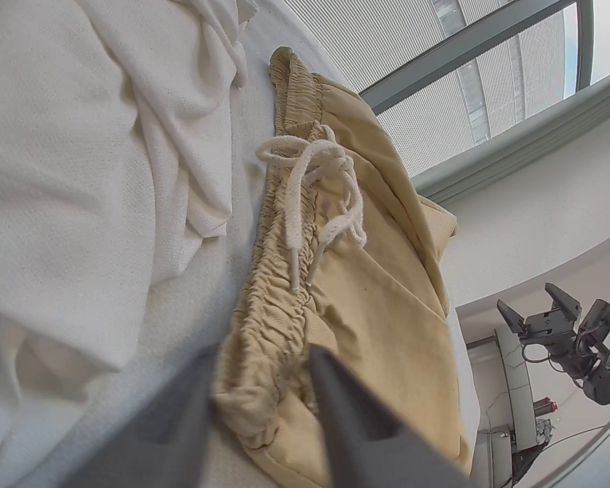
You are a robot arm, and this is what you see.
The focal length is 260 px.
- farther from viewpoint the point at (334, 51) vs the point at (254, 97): the point at (334, 51)
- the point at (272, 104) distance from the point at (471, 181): 201.8 cm
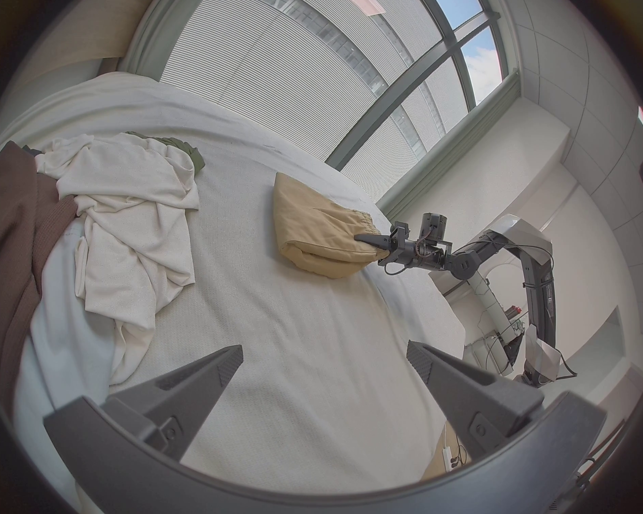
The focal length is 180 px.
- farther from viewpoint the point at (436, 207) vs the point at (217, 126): the point at (436, 207)
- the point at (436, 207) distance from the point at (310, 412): 215.8 cm
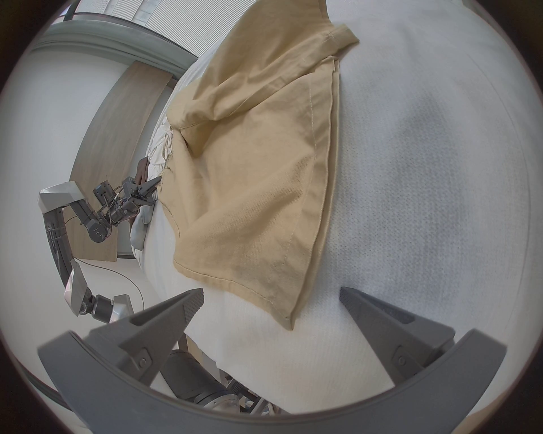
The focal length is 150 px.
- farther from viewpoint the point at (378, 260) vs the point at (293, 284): the point at (293, 284)
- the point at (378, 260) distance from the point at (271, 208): 7.8 cm
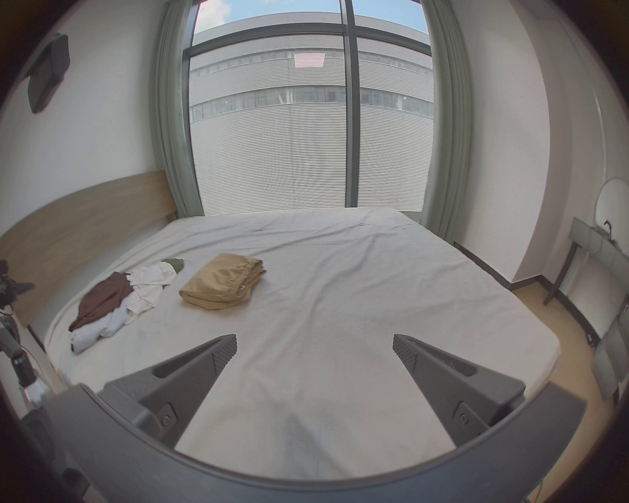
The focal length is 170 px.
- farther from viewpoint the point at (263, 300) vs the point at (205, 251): the point at (205, 251)
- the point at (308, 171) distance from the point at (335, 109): 57.5 cm
